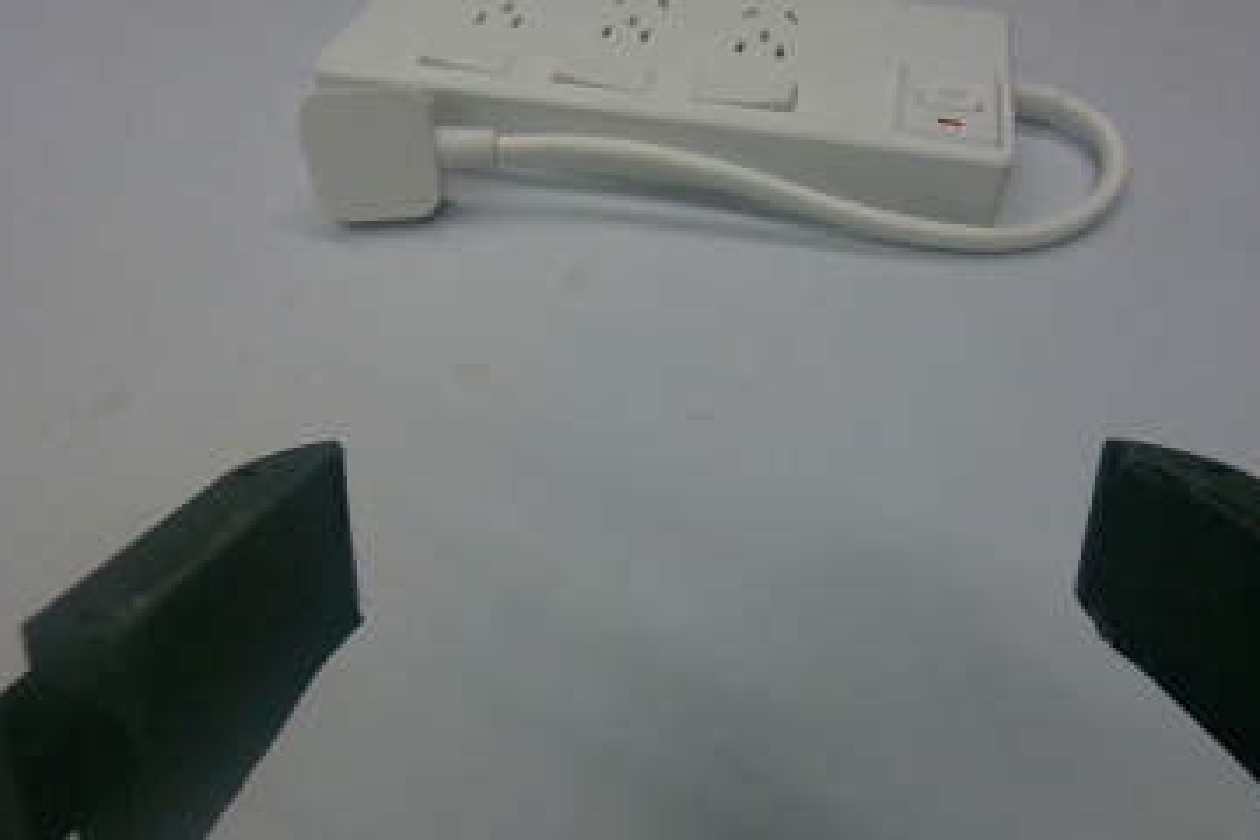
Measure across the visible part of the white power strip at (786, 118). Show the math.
Actual size ≈ 23.9 cm
Opposite edges: (310, 94), (1114, 135)
Apparent size = √((1114 - 310)² + (135 - 94)²) = 805 px
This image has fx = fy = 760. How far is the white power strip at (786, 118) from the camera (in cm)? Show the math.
Depth = focal length · actual size / apparent size = 760 · 23.9 / 805 = 22.6 cm
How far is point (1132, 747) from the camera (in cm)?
13.7
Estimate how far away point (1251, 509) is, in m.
0.071
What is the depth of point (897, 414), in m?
0.183
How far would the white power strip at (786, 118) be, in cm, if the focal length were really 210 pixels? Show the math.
Depth = focal length · actual size / apparent size = 210 · 23.9 / 805 = 6.2 cm
